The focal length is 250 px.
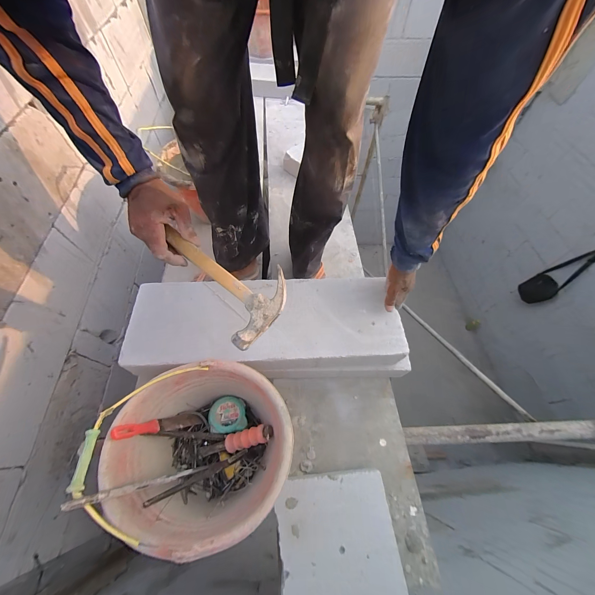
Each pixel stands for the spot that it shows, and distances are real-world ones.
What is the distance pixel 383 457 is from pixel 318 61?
74.3 cm

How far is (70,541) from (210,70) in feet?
4.037

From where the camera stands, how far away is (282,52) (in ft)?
1.200

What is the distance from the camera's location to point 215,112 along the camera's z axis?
1.338 feet

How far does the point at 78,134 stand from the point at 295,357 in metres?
0.476

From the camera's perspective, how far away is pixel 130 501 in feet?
1.259

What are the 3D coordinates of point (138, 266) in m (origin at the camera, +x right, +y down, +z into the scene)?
(-0.751, -0.145, 1.188)

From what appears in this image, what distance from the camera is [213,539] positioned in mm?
346

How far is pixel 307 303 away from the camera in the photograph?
0.590 meters

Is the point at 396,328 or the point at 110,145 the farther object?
the point at 396,328

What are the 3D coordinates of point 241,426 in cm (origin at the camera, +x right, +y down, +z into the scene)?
(-12.1, 27.7, 53.9)

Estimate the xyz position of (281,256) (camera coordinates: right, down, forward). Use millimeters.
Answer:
(-55, -141, 868)

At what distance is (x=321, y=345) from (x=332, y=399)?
0.184m

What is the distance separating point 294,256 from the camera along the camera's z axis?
76.5 cm

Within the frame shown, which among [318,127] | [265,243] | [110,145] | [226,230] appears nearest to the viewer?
[110,145]

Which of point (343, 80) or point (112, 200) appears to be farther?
point (112, 200)

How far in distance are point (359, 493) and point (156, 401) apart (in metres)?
0.419

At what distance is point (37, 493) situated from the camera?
0.650 metres

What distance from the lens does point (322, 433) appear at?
0.589m

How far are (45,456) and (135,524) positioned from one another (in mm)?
566

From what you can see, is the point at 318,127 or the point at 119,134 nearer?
the point at 119,134

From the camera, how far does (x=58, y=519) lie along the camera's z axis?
2.289 feet

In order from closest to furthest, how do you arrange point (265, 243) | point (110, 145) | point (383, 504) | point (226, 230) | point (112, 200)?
point (110, 145) → point (383, 504) → point (226, 230) → point (265, 243) → point (112, 200)
